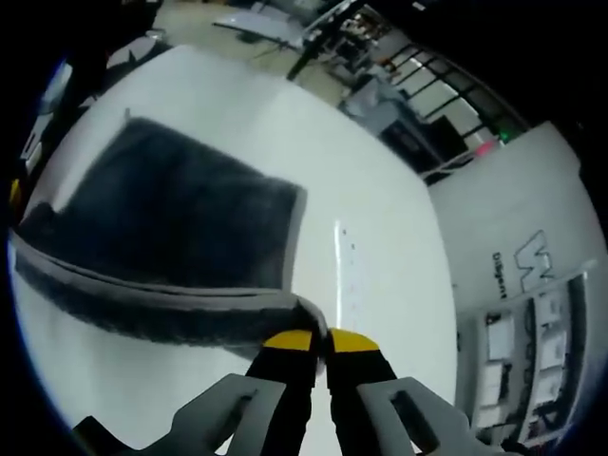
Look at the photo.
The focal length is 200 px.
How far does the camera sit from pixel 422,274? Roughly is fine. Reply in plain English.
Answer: Measured from the camera, pixel 422,274 is 52cm away.
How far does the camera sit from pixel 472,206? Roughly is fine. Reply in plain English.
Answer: Measured from the camera, pixel 472,206 is 189cm away.
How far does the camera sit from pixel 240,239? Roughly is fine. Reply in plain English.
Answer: Measured from the camera, pixel 240,239 is 24cm away.
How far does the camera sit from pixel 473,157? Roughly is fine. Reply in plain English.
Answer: Measured from the camera, pixel 473,157 is 175cm away.
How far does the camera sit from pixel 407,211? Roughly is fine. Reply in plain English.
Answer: Measured from the camera, pixel 407,211 is 59cm away.
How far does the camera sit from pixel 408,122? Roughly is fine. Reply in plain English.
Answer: Measured from the camera, pixel 408,122 is 171cm away.
